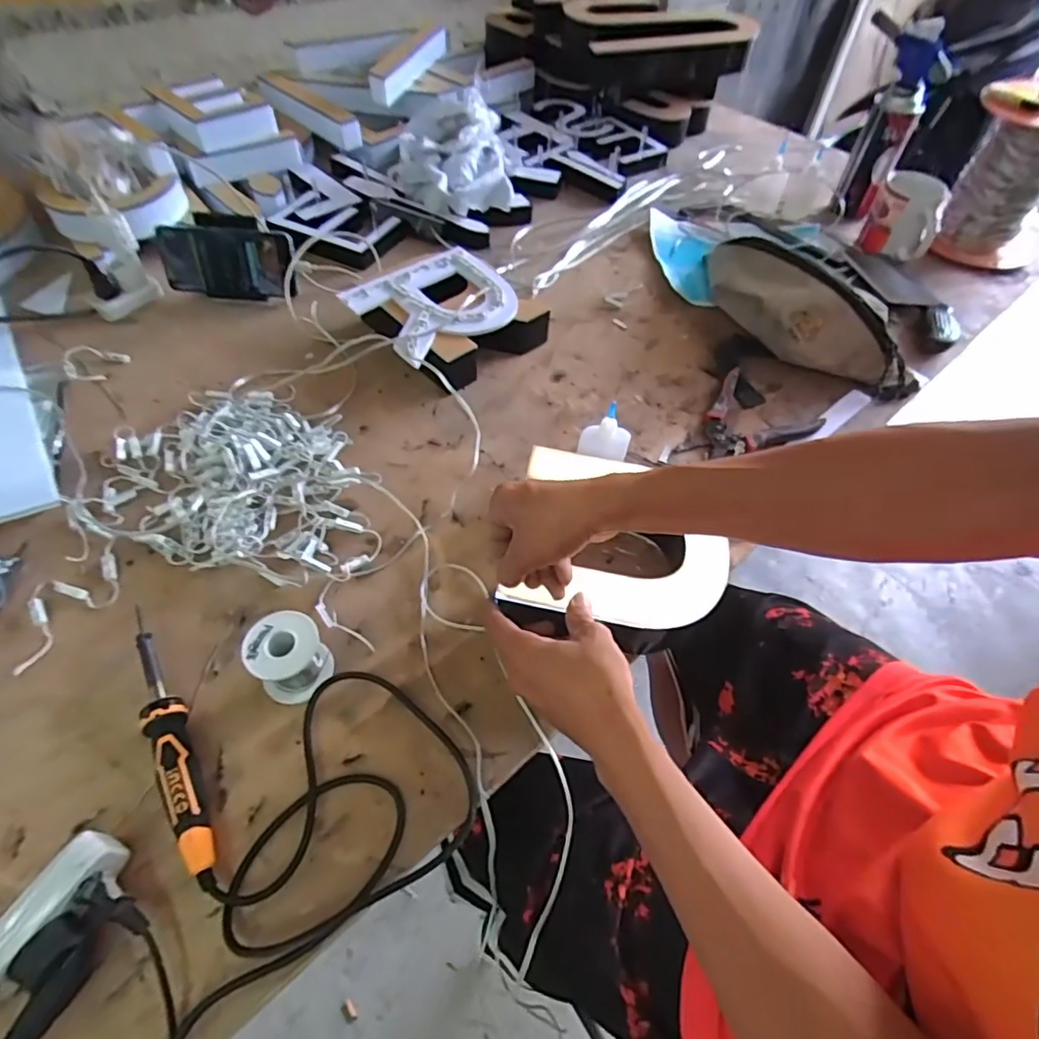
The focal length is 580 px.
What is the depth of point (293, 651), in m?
0.43
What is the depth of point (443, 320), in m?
0.67
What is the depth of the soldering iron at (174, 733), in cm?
42.8
